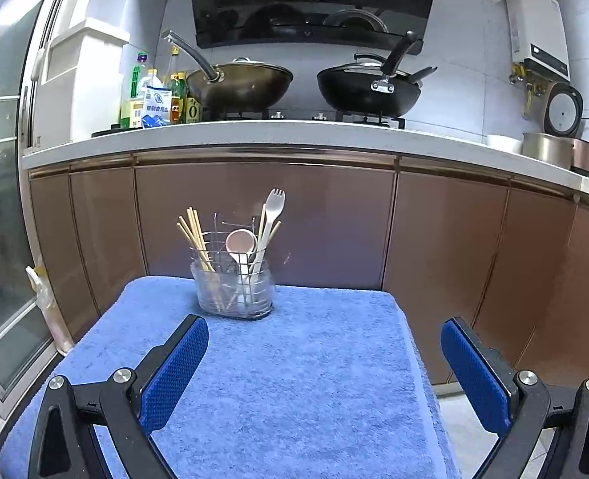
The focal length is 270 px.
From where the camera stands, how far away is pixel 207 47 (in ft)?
2.92

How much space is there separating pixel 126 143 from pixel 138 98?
28.6 centimetres

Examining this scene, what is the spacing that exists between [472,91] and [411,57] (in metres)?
0.31

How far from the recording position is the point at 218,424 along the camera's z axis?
0.27 metres

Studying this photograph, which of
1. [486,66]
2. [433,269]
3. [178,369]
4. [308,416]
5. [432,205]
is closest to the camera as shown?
[178,369]

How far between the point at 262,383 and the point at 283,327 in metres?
0.13

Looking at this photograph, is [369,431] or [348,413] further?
[348,413]

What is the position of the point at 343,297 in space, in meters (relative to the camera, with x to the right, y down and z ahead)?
(0.099, 0.117, 0.542)

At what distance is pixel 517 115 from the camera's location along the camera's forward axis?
0.86m

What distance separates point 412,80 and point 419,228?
402 millimetres

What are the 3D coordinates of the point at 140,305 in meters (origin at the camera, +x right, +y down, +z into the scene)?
(-0.322, 0.134, 0.493)

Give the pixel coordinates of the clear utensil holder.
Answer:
(232, 290)

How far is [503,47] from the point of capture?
743 millimetres

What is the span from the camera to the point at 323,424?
0.894 feet

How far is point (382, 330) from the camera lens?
1.443 feet

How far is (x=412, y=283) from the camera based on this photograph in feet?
1.89

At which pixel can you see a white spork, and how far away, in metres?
(272,213), 0.428 metres

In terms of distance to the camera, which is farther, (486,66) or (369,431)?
(486,66)

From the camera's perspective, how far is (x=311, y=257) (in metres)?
0.57

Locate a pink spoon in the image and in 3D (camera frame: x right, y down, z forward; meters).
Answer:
[240,242], at (-0.093, 0.005, 0.463)
